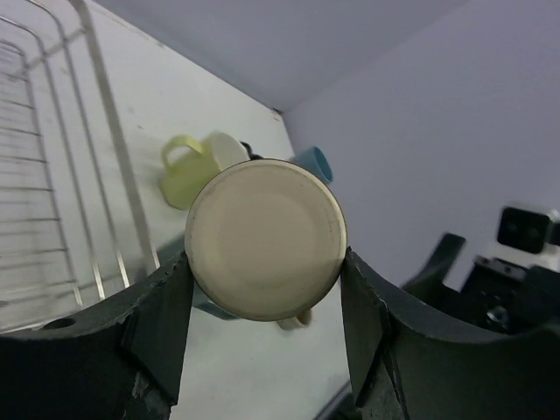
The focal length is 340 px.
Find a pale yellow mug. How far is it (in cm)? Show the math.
Pixel: (219, 152)
Endpoints: (161, 189), (227, 135)
Span in pixels = √((227 - 161)² + (189 - 135)²) = 85 px
Real span ≈ 11.8 cm
Depth = focal length × real span / span in pixels = 340 × 11.8 / 85 = 47.2 cm
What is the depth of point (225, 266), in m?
0.133
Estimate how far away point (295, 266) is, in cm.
13.5
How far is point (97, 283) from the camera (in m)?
0.334
